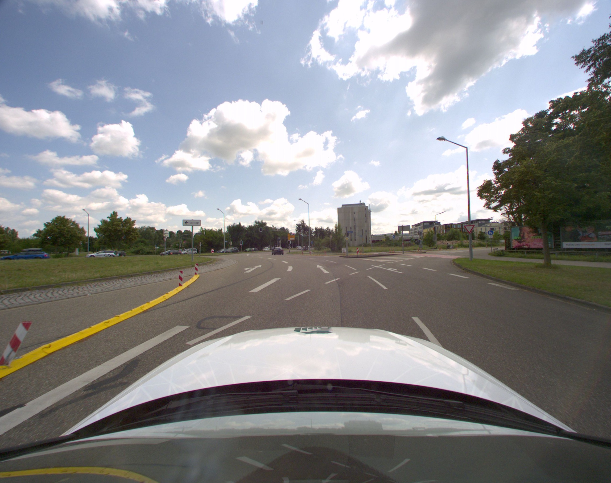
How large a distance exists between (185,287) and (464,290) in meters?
8.91

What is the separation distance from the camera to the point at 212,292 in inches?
270

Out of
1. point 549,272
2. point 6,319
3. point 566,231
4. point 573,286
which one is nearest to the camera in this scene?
point 6,319

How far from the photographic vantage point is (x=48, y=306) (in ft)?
17.2

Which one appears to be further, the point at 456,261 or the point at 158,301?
the point at 456,261

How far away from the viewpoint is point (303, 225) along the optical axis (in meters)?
78.5

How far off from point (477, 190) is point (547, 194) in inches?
130

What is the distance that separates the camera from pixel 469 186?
1917cm

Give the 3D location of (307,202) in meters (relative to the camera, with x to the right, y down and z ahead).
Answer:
(-0.53, -7.04, 43.91)

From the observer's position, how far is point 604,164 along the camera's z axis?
7.86 m

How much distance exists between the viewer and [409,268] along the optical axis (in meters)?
13.9

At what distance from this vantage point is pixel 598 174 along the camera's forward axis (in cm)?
1240

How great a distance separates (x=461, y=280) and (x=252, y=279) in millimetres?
8253

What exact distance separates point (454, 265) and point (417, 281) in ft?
29.6

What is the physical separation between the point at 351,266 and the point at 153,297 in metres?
11.5

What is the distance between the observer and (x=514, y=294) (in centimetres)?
656

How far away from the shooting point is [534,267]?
13.2 meters

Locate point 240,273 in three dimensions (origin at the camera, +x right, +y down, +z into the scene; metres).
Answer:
(-3.42, 1.64, 11.34)

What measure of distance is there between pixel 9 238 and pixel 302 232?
6789cm

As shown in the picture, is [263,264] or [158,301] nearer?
[158,301]

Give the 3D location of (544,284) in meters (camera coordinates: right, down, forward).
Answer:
(7.71, 1.43, 7.52)

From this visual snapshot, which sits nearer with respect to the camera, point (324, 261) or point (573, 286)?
point (573, 286)

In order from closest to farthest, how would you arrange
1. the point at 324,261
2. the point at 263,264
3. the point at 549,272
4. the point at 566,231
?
the point at 549,272 < the point at 263,264 < the point at 324,261 < the point at 566,231
